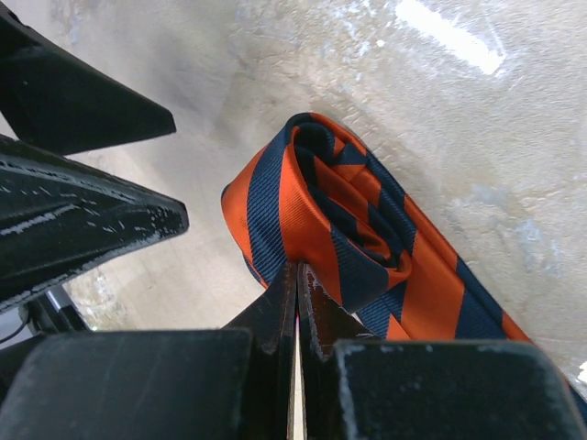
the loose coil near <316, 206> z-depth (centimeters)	13
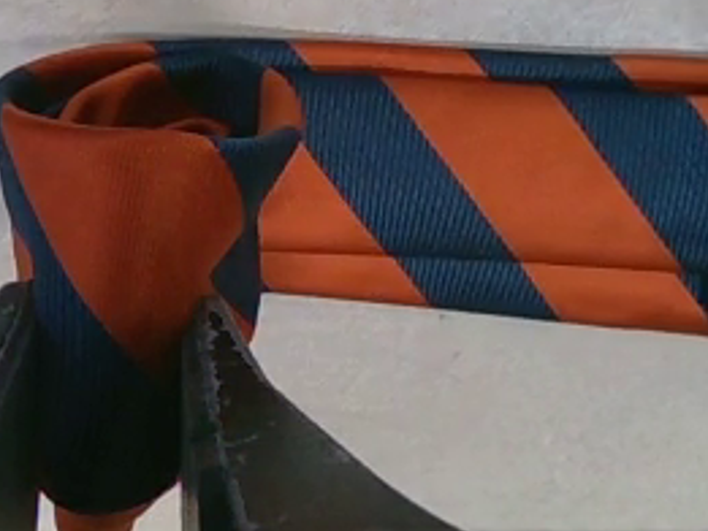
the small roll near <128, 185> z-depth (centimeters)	12
